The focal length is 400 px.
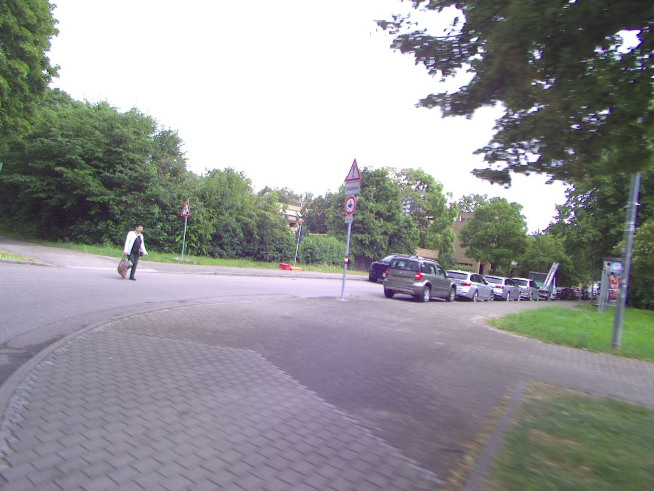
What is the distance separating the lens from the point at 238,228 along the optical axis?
971 inches

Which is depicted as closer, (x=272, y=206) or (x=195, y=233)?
(x=195, y=233)

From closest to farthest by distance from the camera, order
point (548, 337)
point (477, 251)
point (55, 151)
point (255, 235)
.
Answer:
1. point (548, 337)
2. point (55, 151)
3. point (255, 235)
4. point (477, 251)

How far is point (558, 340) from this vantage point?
321 inches

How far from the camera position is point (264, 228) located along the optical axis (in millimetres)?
26719

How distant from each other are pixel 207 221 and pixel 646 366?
20.1m

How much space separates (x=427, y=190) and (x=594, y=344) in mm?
68028

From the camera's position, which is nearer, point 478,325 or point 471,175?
point 471,175

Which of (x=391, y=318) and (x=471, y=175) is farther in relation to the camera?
(x=391, y=318)

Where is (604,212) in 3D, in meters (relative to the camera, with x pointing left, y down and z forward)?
(-25.89, -2.97, 38.30)

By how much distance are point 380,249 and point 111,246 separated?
23.6 meters

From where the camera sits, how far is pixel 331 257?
3277 cm

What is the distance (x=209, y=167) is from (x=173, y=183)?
17.6ft

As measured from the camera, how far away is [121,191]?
68.4 feet

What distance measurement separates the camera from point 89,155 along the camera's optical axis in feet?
67.4

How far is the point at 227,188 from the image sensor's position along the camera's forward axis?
2401cm

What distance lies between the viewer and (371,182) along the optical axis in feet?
126

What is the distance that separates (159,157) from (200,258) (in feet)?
19.9

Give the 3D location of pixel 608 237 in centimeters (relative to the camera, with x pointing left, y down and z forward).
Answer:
(-2598, -71, 3781)

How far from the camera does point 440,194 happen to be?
6488cm

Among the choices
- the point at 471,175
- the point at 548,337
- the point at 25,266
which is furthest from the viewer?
the point at 25,266

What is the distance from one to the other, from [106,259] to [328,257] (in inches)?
741

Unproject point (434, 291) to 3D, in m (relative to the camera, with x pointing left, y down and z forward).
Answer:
(-4.27, 1.75, 16.13)
